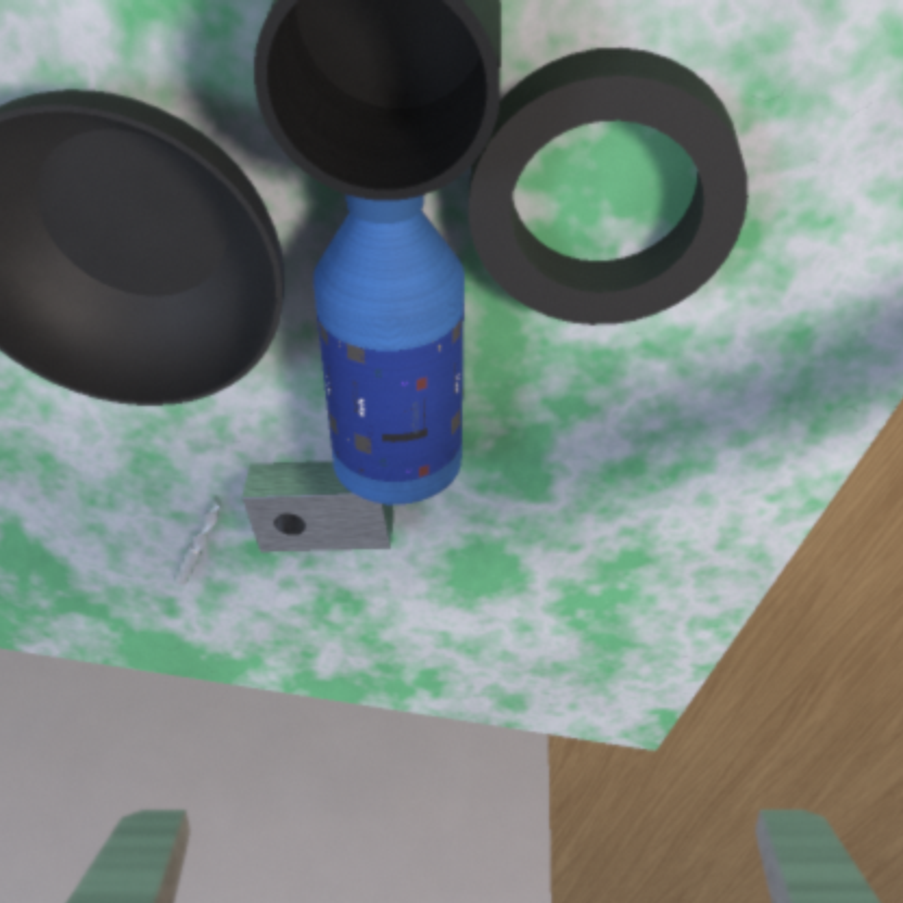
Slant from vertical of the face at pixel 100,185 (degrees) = 90°
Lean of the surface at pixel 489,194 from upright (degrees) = 90°
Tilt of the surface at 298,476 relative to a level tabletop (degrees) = 90°
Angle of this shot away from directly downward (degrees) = 43°
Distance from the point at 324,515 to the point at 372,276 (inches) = 6.8 inches
